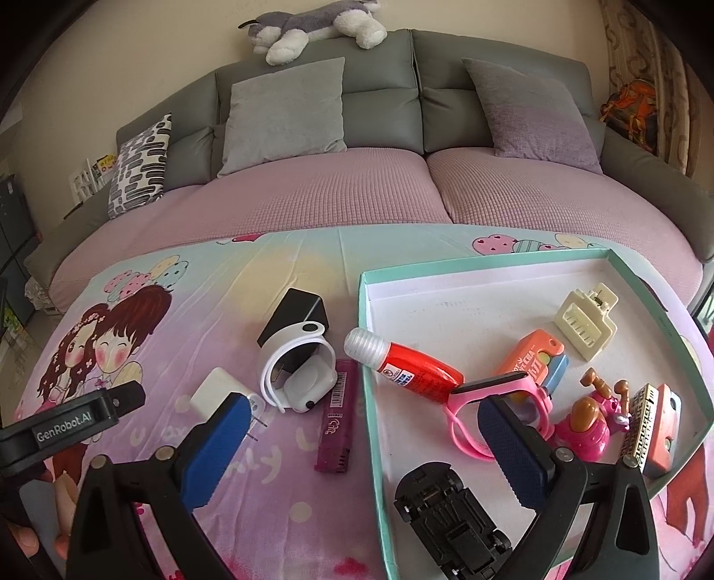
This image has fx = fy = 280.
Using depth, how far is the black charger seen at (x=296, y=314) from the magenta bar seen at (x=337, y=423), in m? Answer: 0.080 m.
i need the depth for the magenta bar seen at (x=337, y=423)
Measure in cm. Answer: 16.0 cm.
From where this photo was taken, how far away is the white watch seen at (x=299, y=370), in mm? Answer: 189 mm.
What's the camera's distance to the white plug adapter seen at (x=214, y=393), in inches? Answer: 6.6 in.
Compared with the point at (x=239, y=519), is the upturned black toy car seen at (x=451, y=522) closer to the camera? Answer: Yes.
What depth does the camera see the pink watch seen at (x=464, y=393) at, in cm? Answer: 13.3 cm.
